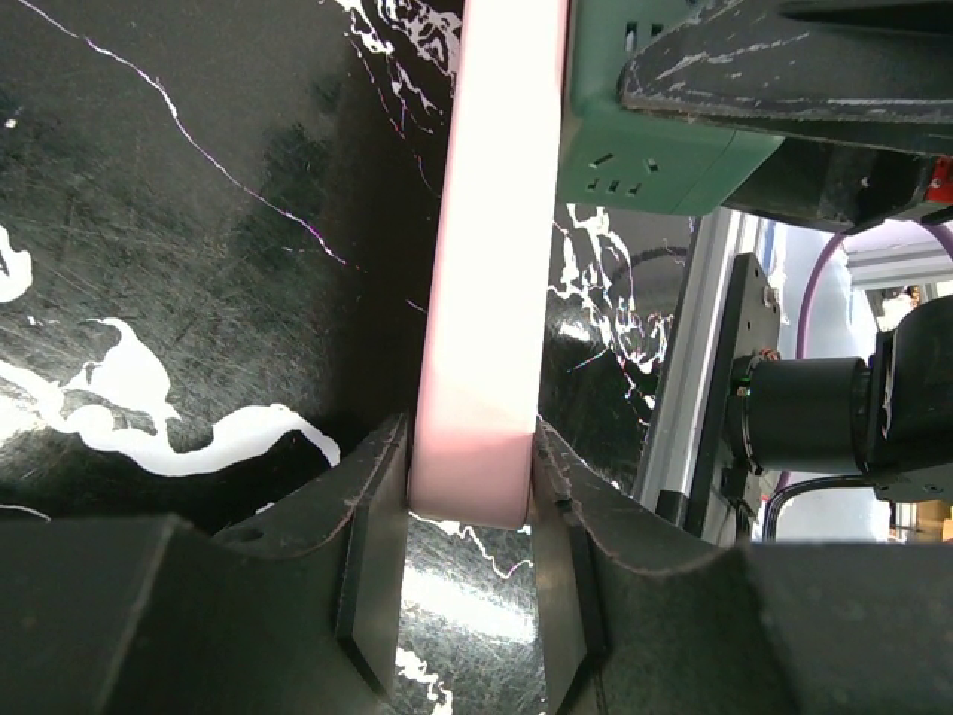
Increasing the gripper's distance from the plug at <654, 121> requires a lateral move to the left.
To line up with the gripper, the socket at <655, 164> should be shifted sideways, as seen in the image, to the left.
